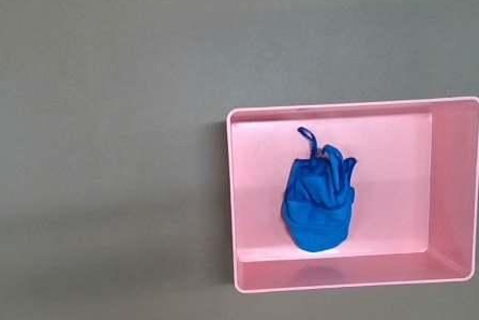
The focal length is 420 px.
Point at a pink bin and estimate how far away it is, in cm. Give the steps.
Pixel: (455, 190)
Edges: (231, 201), (477, 189)
Span in the image = sqrt((477 - 231)^2 + (201 - 189)^2) = 246 px
True span ≈ 33.2 cm
Depth = focal length * true span / span in the image = 420 * 33.2 / 246 = 56.7 cm
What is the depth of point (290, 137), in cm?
61.8
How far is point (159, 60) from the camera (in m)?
0.601
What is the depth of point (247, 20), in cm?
59.1
